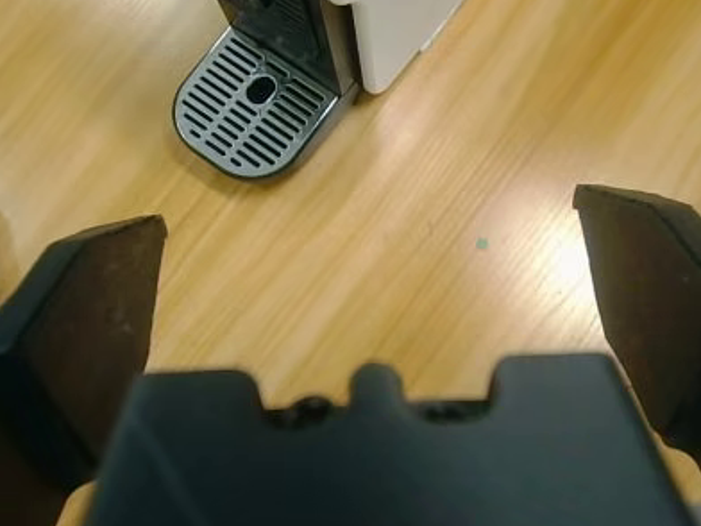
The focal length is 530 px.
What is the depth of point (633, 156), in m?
0.32
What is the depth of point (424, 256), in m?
0.31
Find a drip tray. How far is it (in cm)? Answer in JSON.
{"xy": [247, 111], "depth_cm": 31.0}
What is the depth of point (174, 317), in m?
0.31
